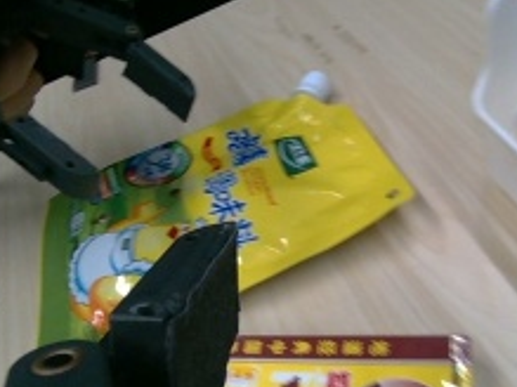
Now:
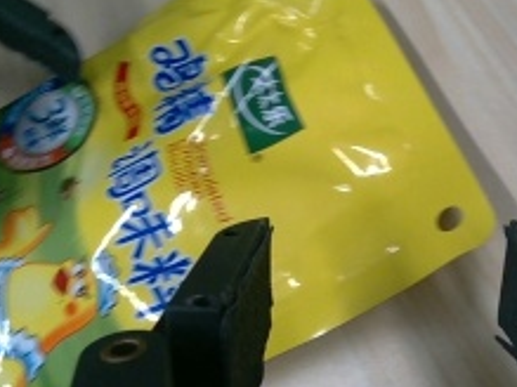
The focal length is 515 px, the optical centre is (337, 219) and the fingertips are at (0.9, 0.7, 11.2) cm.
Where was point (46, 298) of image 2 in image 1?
[162, 241]
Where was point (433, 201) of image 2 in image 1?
[384, 189]
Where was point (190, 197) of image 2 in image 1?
[254, 192]
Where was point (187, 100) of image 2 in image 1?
[252, 151]
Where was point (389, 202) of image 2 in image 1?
[362, 194]
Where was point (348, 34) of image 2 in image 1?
[342, 127]
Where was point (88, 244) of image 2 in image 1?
[191, 214]
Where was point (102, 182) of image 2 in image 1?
[199, 188]
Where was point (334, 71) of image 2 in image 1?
[334, 142]
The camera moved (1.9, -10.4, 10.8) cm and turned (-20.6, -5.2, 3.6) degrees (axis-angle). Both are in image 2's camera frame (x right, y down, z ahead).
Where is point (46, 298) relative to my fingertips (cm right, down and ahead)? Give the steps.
Match in image 1: (162, 241)
Lens distortion: small
Corrected for the turn = (162, 241) rotated by (20.6, 5.2, -3.6) degrees = (202, 62)
Disparity in y = 62 - 298 = -236 px
Pixels from centre = 62 - 219 = -157 px
Depth = (focal length * move down - pixels from centre * move ahead) / disparity = (515 * (-10.4) - (-157) * 10.8) / (-236) = (-5356 - (-1695.6)) / (-236) = -3660.4 / (-236) = 15.5 cm
Right of the camera = (x - centre x) * depth / focal length = (46 - 337) * 15.5 / 515 = -8.8 cm
Down from the camera = (y - centre y) * depth / focal length = (298 - 219) * 15.5 / 515 = 2.4 cm
From the fingertips = (right, down, depth) - fingertips = (-8.8, 2.4, 15.5) - (0.9, 0.7, 11.2) = (-9.7, 1.7, 4.3) cm
Would closing now pinch that exact spot? no
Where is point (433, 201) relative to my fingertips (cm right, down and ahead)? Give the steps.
Match in image 1: (384, 189)
Lens distortion: small
Corrected for the turn = (384, 189) rotated by (20.6, 5.2, -3.6) degrees = (430, -16)
Disparity in y = -16 - 201 = -217 px
Pixels from centre = -16 - 219 = -235 px
Depth = (focal length * move down - pixels from centre * move ahead) / disparity = (515 * (-10.4) - (-235) * 10.8) / (-217) = (-5356 - (-2538)) / (-217) = -2818 / (-217) = 13.0 cm
Right of the camera = (x - centre x) * depth / focal length = (433 - 337) * 13.0 / 515 = 2.4 cm
Down from the camera = (y - centre y) * depth / focal length = (201 - 219) * 13.0 / 515 = -0.5 cm
From the fingertips = (right, down, depth) - fingertips = (2.4, -0.5, 13.0) - (0.9, 0.7, 11.2) = (1.5, -1.2, 1.8) cm
Would closing now pinch that exact spot? no
